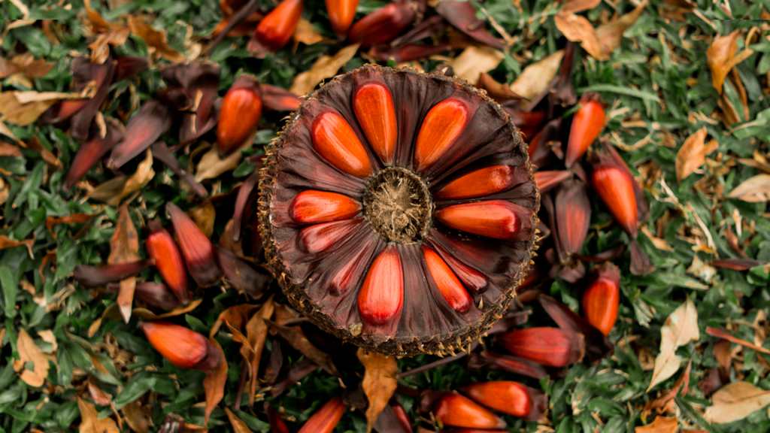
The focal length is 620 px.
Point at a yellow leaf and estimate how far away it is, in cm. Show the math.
Pixel: (674, 340)
Endpoints: (648, 391), (692, 301)
Apparent size = sqrt((692 - 648)^2 + (391 - 301)^2) = 100 px
Real size ≈ 6.7 cm
Depth = focal length * real size / apparent size = 620 * 6.7 / 100 = 41.5 cm
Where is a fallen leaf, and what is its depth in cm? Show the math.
Pixel: (124, 255)
Endpoints: (124, 204), (127, 321)
Apparent size = sqrt((127 - 124)^2 + (321 - 204)^2) = 117 px
Real size ≈ 7.4 cm
Depth = focal length * real size / apparent size = 620 * 7.4 / 117 = 39.2 cm
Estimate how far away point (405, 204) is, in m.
0.333
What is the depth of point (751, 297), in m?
0.447
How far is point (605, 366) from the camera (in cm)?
42.7
